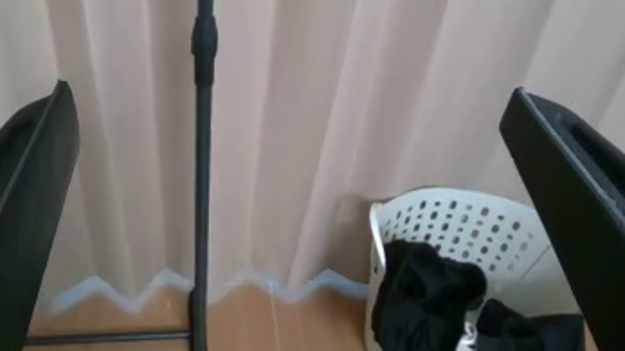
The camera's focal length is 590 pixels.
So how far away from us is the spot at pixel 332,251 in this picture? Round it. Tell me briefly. The camera is 142 cm from the spot at pixel 332,251.
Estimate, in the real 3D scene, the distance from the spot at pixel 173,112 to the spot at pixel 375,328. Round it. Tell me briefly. roughly 53 cm
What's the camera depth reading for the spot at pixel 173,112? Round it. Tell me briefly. About 107 cm.
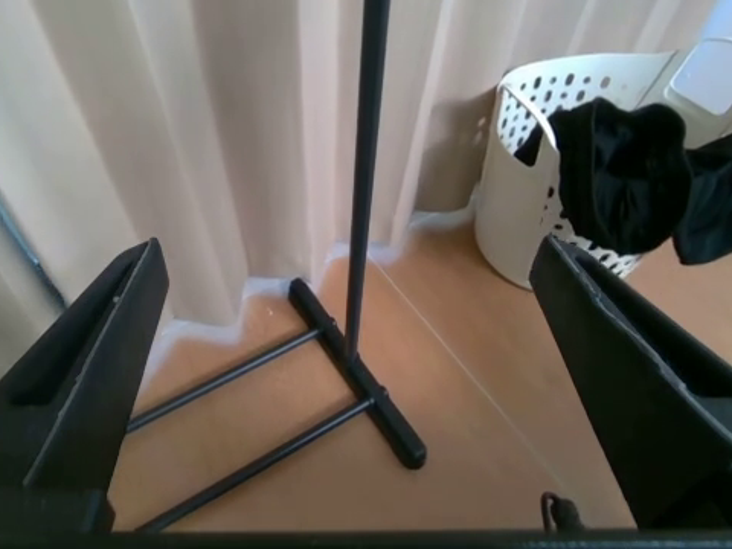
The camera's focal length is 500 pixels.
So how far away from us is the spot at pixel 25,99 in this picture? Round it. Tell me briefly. The camera is 49 cm from the spot at pixel 25,99.
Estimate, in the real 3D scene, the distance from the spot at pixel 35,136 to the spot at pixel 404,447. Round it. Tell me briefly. roughly 65 cm
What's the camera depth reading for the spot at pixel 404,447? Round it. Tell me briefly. About 78 cm.
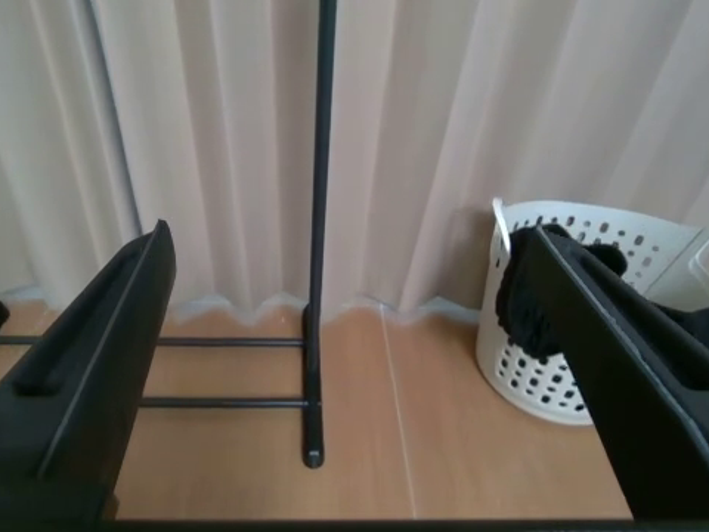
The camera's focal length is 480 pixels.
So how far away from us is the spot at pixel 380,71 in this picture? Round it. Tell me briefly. The camera is 88 cm from the spot at pixel 380,71.
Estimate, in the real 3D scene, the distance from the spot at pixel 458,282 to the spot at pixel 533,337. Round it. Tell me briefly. roughly 42 cm
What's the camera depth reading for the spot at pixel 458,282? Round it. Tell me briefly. About 119 cm.
